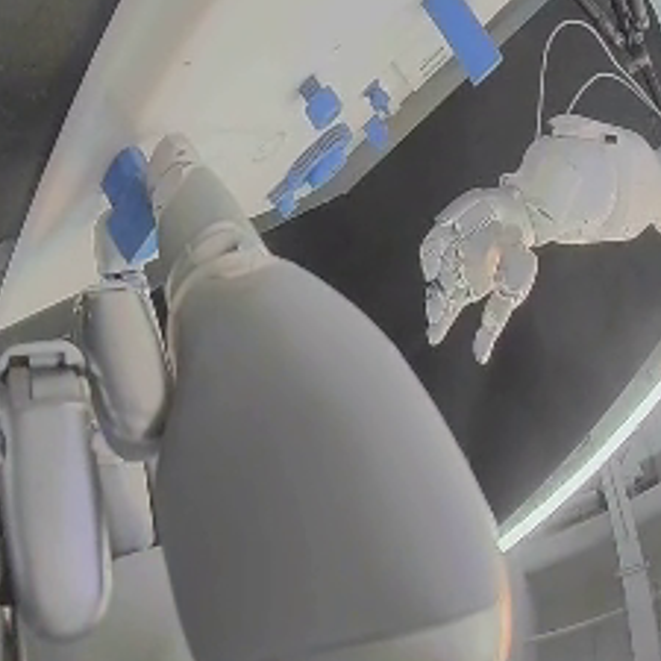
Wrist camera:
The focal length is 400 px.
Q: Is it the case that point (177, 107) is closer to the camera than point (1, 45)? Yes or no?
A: no
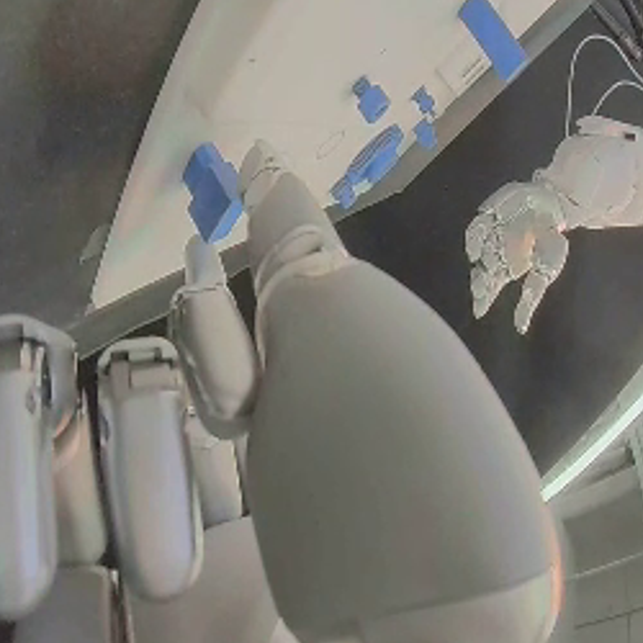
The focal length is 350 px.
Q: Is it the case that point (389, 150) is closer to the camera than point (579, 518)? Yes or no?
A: yes
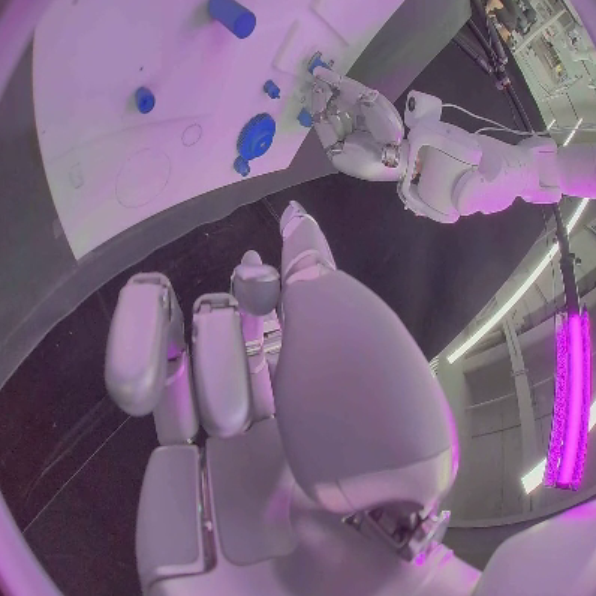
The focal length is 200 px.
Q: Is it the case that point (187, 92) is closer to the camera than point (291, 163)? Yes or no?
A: yes
